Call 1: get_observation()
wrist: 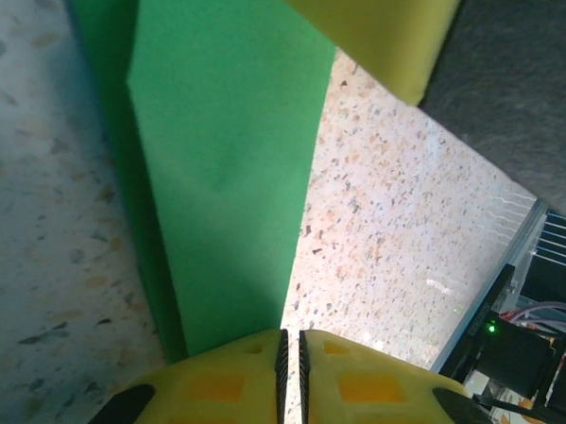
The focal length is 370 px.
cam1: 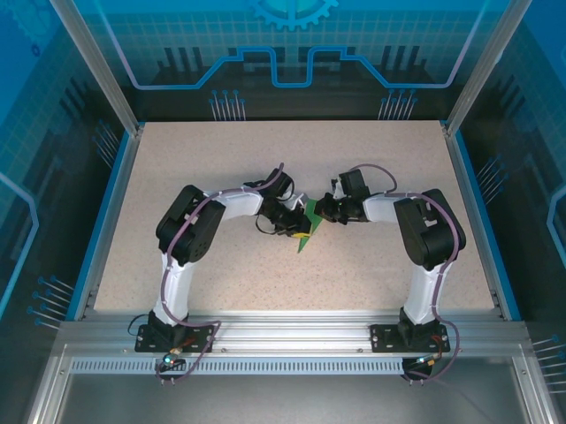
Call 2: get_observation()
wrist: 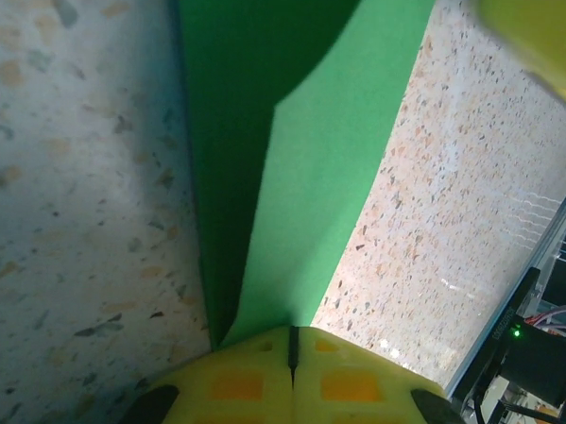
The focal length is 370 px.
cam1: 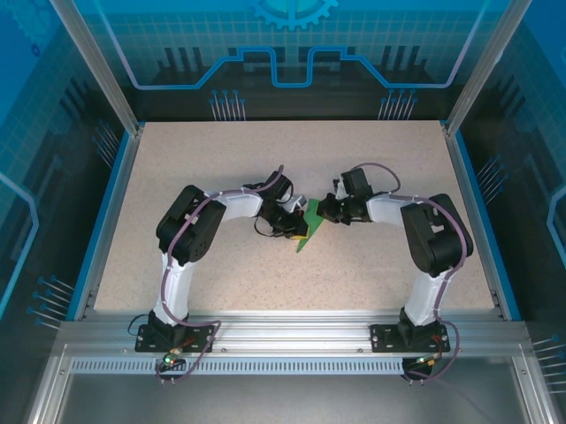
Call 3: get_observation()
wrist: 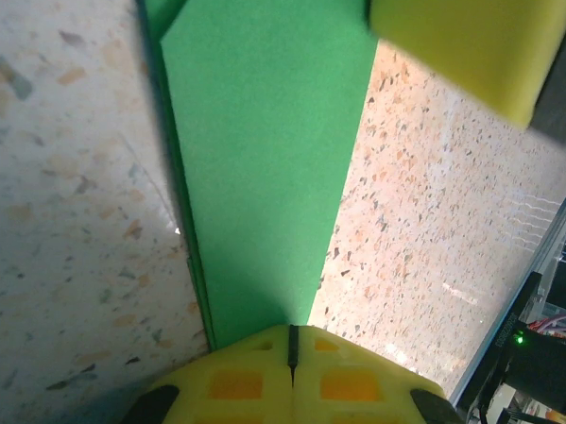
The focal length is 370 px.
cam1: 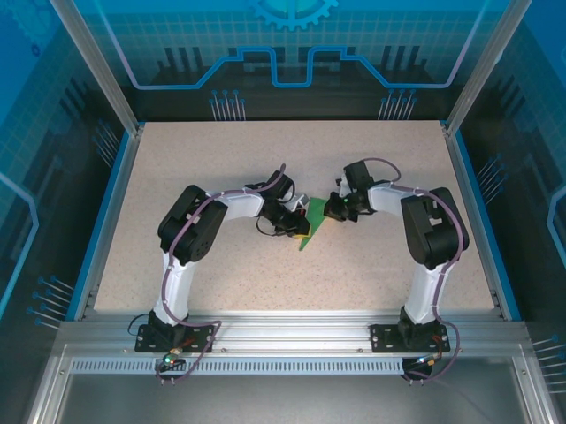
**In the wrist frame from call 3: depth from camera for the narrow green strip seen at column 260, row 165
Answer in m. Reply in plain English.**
Roughly 0.070 meters.

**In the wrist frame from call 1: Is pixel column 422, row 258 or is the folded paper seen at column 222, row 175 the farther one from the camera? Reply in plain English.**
My answer is pixel column 422, row 258.

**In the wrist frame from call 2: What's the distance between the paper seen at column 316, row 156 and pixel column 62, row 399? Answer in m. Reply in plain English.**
About 0.057 meters.

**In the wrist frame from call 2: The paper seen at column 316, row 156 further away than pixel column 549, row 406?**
No

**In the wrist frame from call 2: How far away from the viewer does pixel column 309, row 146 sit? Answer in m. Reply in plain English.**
0.064 meters, roughly.

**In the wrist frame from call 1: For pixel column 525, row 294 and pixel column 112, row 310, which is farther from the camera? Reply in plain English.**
I think pixel column 525, row 294.

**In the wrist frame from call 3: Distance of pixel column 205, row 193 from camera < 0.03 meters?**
No

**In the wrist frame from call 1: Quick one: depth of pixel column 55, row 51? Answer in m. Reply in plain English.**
Roughly 0.048 meters from the viewpoint.

